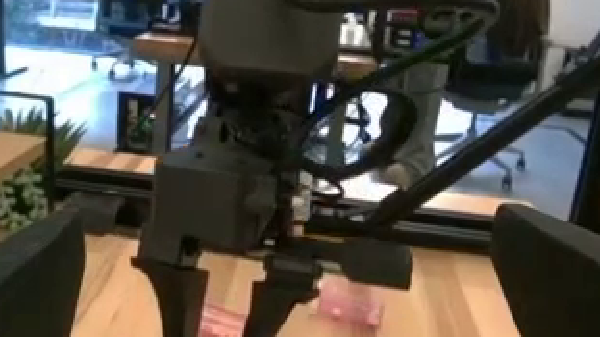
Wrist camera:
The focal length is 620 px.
* **pixel (39, 47) depth (from camera):** 430.8cm.
* **true distance pixel (502, 307) to pixel (424, 284):** 7.3cm.
* **sensor-to-pixel (250, 322) distance:** 31.5cm.
